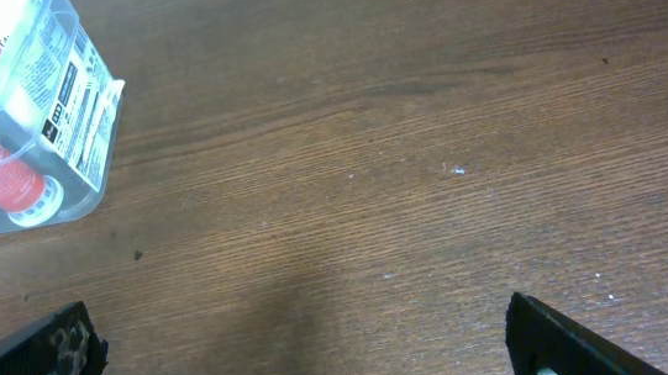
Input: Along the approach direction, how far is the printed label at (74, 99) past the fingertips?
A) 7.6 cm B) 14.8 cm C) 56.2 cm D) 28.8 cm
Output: B)
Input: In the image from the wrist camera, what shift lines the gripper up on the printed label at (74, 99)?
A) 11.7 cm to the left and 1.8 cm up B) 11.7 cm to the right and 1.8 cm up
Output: A)
